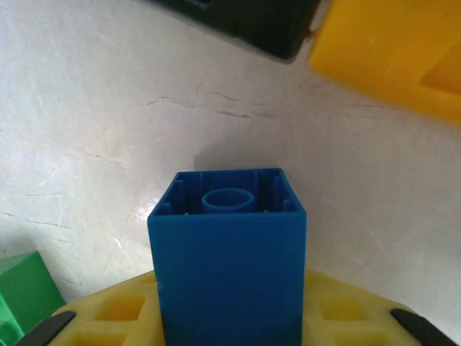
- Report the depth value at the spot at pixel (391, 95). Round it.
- The depth is 4 cm.
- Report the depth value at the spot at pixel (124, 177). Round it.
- The depth is 10 cm.
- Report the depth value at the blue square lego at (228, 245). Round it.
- The depth is 6 cm.
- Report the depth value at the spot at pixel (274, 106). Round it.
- The depth is 8 cm.
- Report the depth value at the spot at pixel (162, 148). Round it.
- The depth is 9 cm.
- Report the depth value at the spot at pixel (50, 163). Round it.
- The depth is 10 cm.
